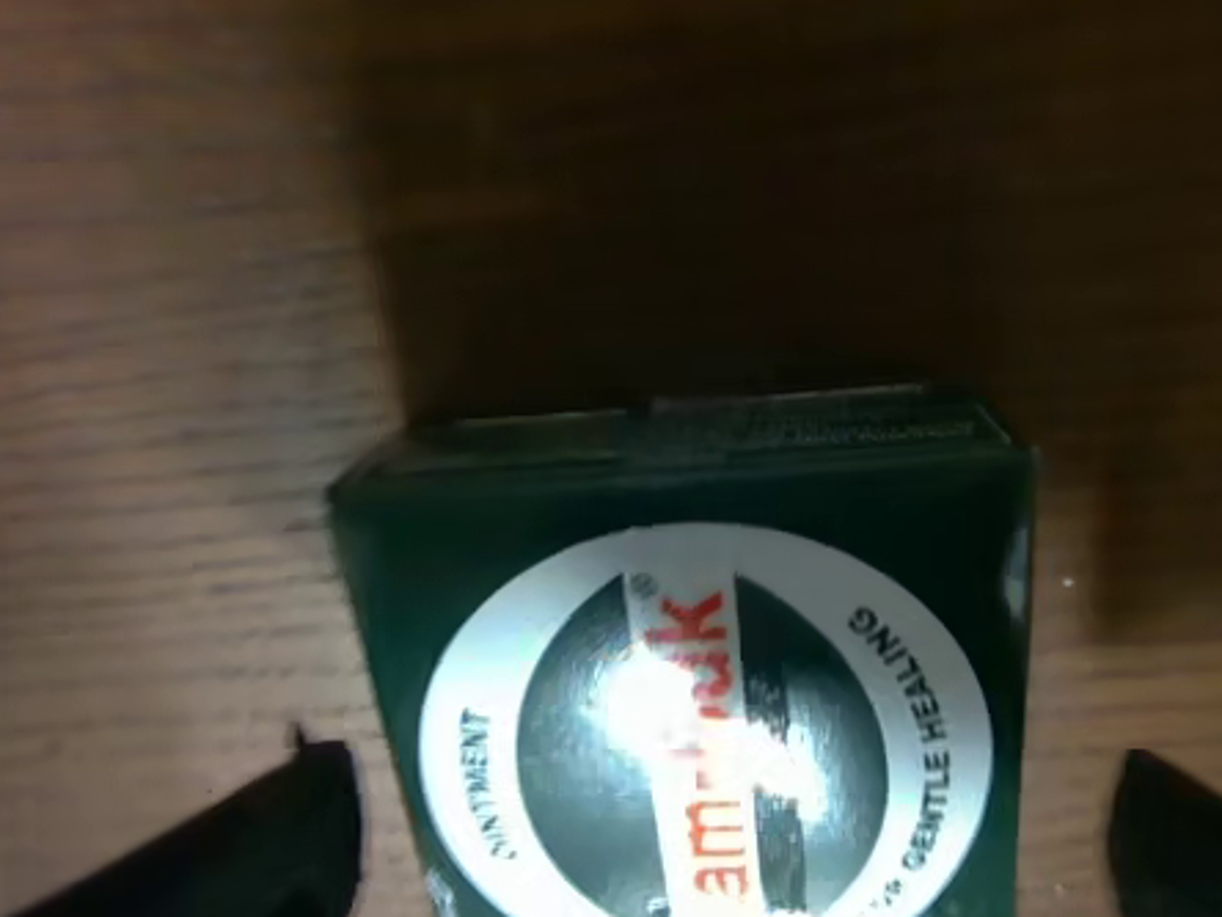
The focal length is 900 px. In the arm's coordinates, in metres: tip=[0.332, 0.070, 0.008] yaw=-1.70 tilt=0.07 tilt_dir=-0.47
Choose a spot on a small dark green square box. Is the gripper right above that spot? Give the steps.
Small dark green square box: pixel (686, 689)
Going straight down, the gripper lands at: (730, 819)
Offset right in the picture ≈ -0.005 m
Offset up in the picture ≈ 0.022 m
Picture right, in the arm's axes = (cos(yaw), sin(yaw)) = (cos(-1.70), sin(-1.70)) = (-0.129, -0.992)
Picture up, in the arm's axes = (-sin(yaw), cos(yaw)) = (0.992, -0.129)
Move = offset right × picture right + offset up × picture up = -0.005 × (-0.129, -0.992) + 0.022 × (0.992, -0.129) = (0.022, 0.002) m
New position = tip + move = (0.332, 0.070) + (0.022, 0.002) = (0.354, 0.072) m
Distance to move = √(0.022² + 0.002²) = 0.022 m
Lined up (within 0.02 m)? 0.022 ≥ 0.02, so no
